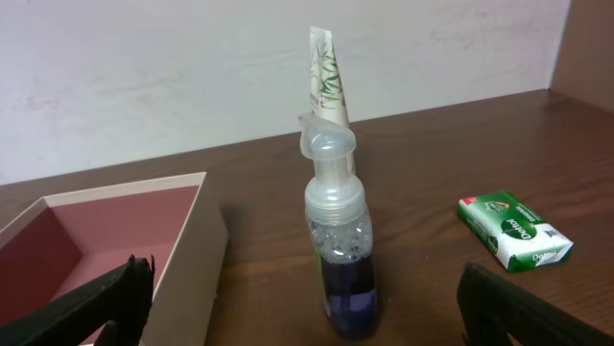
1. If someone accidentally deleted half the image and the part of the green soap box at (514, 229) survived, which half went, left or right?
left
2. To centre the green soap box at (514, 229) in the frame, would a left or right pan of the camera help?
right
